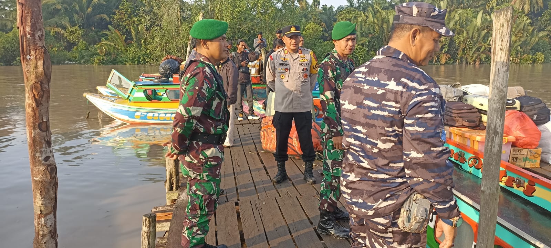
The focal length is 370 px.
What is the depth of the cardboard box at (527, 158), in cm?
390.4
